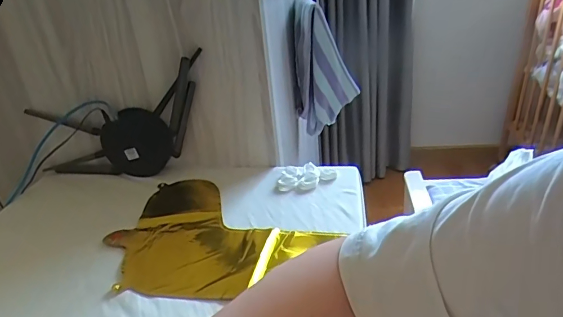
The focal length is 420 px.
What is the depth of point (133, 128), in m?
0.683
